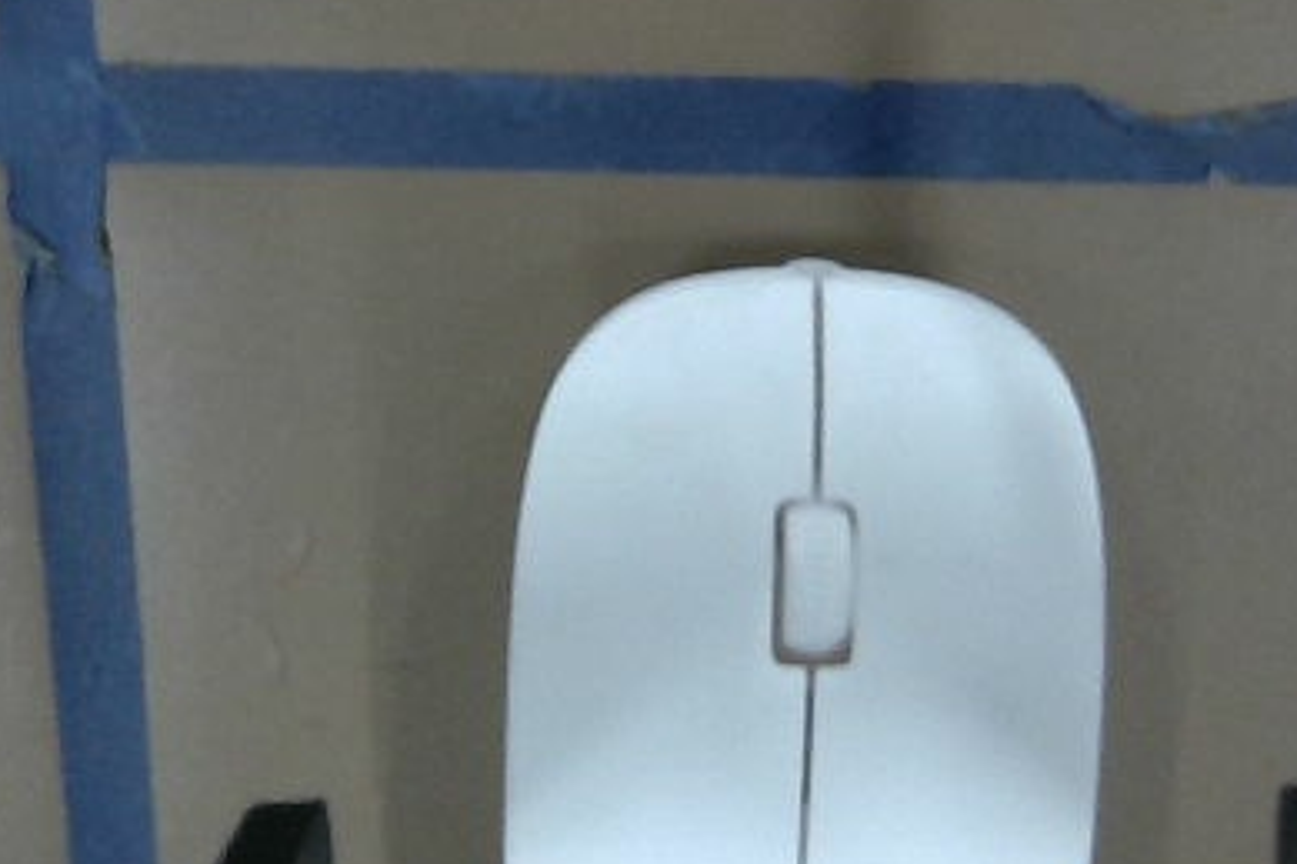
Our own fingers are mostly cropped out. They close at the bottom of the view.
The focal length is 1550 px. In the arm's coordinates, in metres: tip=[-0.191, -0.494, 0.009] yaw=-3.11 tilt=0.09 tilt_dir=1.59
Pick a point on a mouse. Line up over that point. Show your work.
Mouse: at (801, 718)
Going straight down, the gripper lands at: (794, 828)
Offset right in the picture ≈ 0.000 m
Offset up in the picture ≈ 0.017 m
Picture right, in the arm's axes = (cos(yaw), sin(yaw)) = (cos(-3.11), sin(-3.11)) = (-1.000, -0.032)
Picture up, in the arm's axes = (-sin(yaw), cos(yaw)) = (0.032, -1.000)
Move = offset right · picture right + offset up · picture up = 0.000 · (-1.000, -0.032) + 0.017 · (0.032, -1.000) = (0.001, -0.017) m
Target = tip + move = (-0.191, -0.494) + (0.001, -0.017) = (-0.190, -0.511) m
Distance to move = √(0.001² + (-0.017)²) = 0.017 m
Already lined up (within 0.02 m)? 0.017 < 0.02, so yes
